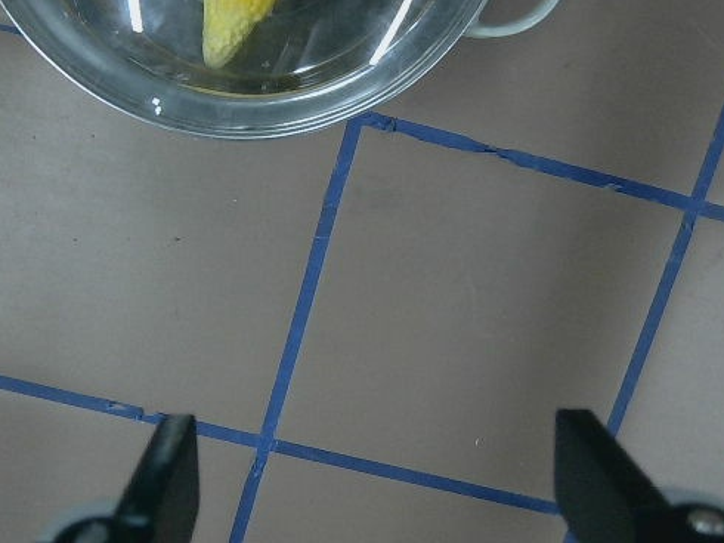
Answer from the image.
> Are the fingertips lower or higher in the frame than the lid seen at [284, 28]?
Lower
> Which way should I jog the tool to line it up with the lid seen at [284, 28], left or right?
Left
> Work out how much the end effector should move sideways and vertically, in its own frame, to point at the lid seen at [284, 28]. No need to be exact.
Left by 3 centimeters and up by 12 centimeters
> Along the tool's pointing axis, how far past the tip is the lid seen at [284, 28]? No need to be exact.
25 centimeters
